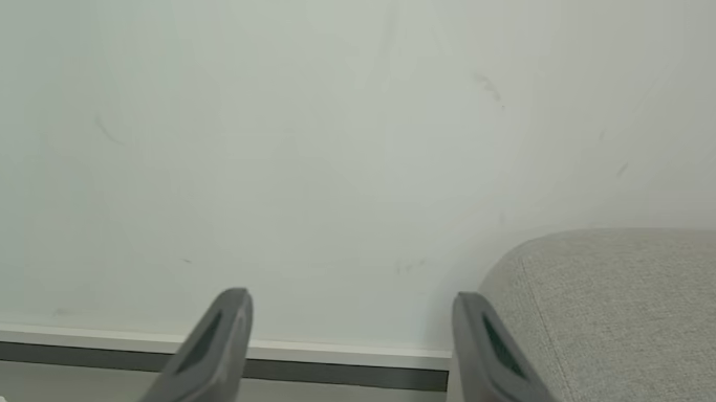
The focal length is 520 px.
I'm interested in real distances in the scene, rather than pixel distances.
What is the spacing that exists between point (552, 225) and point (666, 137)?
149 mm

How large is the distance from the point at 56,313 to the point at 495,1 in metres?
0.703

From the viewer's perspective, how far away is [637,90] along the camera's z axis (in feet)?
1.776

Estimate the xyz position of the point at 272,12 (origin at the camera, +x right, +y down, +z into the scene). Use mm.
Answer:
(-89, -188, 537)

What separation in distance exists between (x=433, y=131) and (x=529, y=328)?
0.892ft

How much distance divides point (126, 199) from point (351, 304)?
1.032ft

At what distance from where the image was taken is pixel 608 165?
57.6cm

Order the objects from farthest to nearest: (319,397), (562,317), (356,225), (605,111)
(319,397)
(356,225)
(605,111)
(562,317)

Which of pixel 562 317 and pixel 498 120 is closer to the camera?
pixel 562 317

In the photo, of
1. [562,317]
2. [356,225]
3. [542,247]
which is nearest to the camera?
[562,317]

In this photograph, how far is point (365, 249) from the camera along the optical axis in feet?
2.099

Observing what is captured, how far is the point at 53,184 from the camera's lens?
2.073ft

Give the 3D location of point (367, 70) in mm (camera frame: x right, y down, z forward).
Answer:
(7, -134, 553)

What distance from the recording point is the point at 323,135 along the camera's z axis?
58.5 centimetres

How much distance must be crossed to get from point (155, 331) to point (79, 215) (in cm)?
19.5

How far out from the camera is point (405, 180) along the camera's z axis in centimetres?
59.9

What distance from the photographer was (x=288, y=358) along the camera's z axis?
706 mm

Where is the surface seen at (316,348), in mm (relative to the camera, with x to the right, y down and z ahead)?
(-64, 208, 703)

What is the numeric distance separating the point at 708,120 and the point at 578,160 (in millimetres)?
137

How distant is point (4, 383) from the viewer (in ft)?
2.339

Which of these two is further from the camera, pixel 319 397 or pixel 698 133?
pixel 319 397

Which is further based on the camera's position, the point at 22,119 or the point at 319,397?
the point at 319,397

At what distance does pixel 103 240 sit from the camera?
2.166 feet
